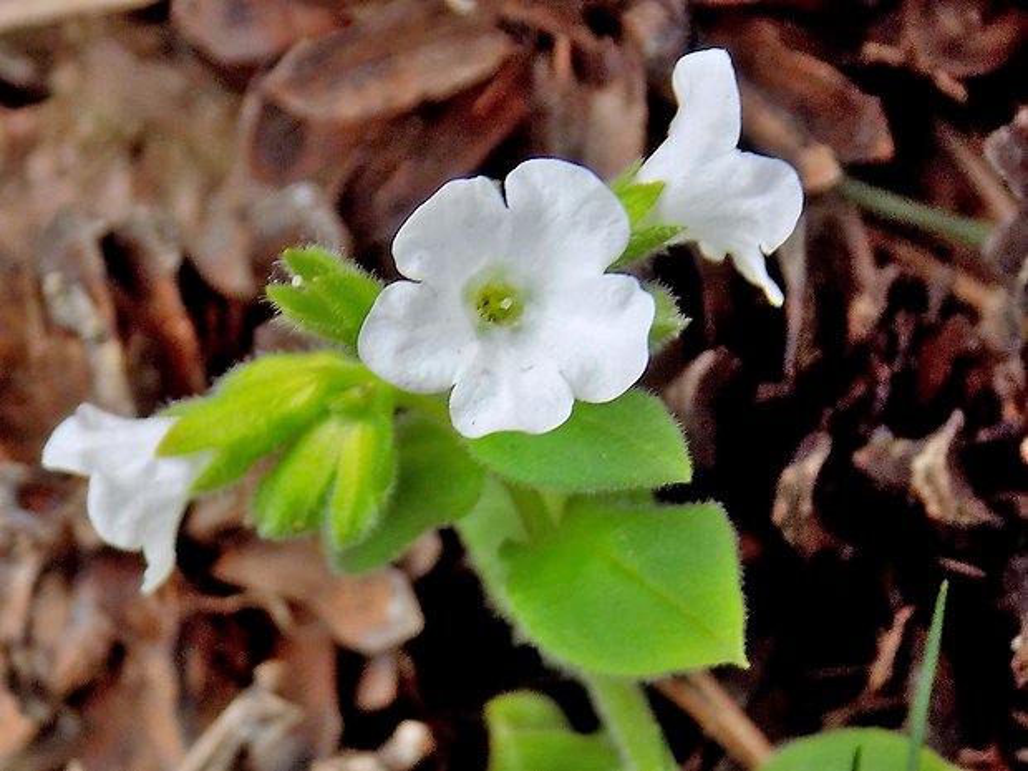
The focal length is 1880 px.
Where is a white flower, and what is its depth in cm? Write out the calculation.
Pixel: (511, 299)
Endpoints: (385, 378), (627, 229)
Size in pixels = sqrt((627 - 385)^2 + (378 - 229)^2) = 284 px
Actual size ≈ 1.5 cm
Distance from the camera = focal length * actual size / size in pixels = 1880 * 1.5 / 284 = 9.9 cm
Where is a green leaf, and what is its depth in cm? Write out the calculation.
Pixel: (632, 589)
Endpoints: (506, 582), (741, 594)
Size in pixels = sqrt((741 - 506)^2 + (594 - 582)^2) = 235 px
Actual size ≈ 1.4 cm
Distance from the camera = focal length * actual size / size in pixels = 1880 * 1.4 / 235 = 11.2 cm
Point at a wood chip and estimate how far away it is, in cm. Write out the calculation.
Pixel: (385, 67)
Endpoints: (266, 90), (508, 40)
Size in pixels = sqrt((508 - 266)^2 + (90 - 40)^2) = 247 px
Actual size ≈ 1.7 cm
Distance from the camera = focal length * actual size / size in pixels = 1880 * 1.7 / 247 = 12.9 cm
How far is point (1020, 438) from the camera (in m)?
0.117
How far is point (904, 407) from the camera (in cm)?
12.0
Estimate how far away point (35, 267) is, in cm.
13.2
